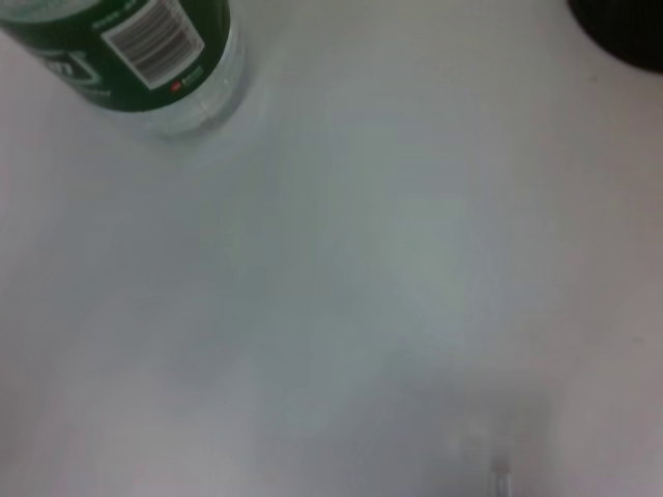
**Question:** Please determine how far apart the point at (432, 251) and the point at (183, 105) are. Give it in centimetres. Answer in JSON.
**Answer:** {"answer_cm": 9.4}

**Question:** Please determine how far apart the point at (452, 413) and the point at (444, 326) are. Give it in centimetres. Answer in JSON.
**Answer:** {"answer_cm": 2.7}

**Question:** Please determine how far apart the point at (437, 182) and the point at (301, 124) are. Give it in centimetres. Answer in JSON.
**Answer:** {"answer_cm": 5.2}

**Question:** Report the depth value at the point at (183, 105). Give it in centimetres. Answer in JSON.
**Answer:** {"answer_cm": 20.3}

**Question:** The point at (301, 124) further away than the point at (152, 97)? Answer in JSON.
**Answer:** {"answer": true}

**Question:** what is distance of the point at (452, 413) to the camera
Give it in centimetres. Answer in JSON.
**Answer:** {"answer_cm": 19.9}

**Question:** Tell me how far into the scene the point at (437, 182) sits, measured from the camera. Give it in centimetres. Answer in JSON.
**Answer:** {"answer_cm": 21.3}

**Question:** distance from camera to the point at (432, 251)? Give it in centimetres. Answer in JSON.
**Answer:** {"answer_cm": 20.9}

